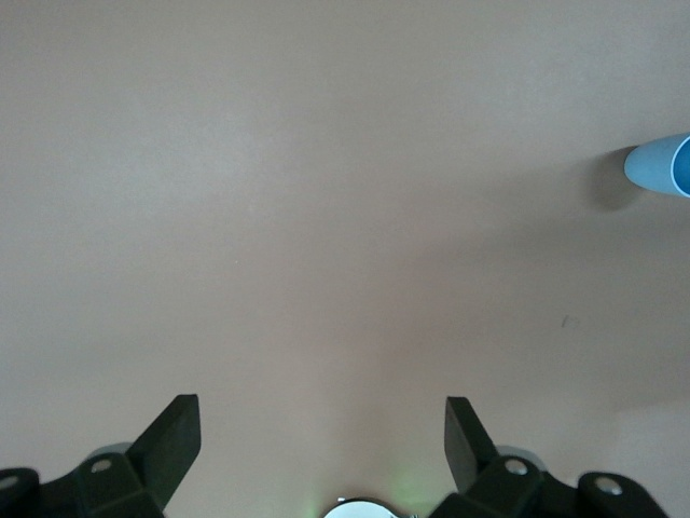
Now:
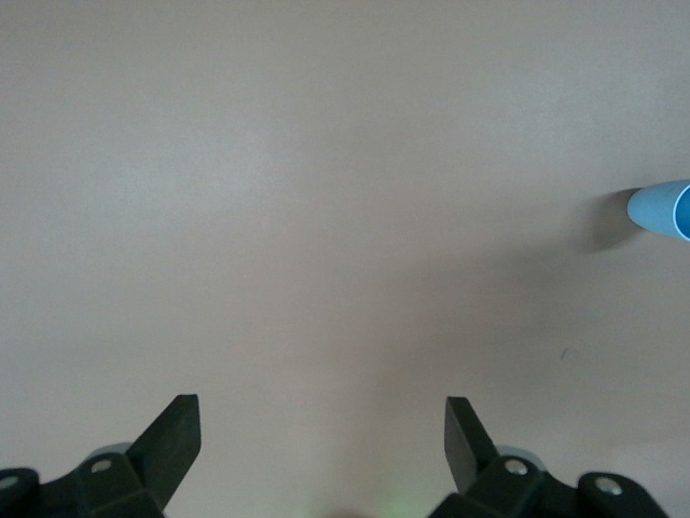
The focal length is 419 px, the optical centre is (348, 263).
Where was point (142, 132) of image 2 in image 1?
[120, 120]
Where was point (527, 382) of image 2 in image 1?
[529, 352]
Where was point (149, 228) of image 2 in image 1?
[135, 219]
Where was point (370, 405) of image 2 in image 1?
[372, 384]
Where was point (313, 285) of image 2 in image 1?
[306, 267]
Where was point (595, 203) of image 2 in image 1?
[591, 164]
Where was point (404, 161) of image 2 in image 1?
[391, 133]
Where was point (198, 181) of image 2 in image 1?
[181, 168]
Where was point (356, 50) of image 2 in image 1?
[333, 19]
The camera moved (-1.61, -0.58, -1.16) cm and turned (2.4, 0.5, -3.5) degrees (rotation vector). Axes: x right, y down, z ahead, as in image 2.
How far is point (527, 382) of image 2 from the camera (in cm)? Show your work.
Same point in image 1: (529, 352)
Lens distortion: small
Without the rotation = (529, 352) rotated by (-2.4, -0.5, 3.5) degrees = (520, 381)
Parallax in x = 520 - 527 = -7 px, too small to triangulate
Estimated depth ≈ 64.9 cm
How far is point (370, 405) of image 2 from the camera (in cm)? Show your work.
Same point in image 1: (372, 384)
Lens distortion: small
Without the rotation = (372, 384) rotated by (-2.4, -0.5, 3.5) degrees = (361, 404)
Parallax in x = 361 - 370 = -9 px, too small to triangulate
Estimated depth ≈ 65.6 cm
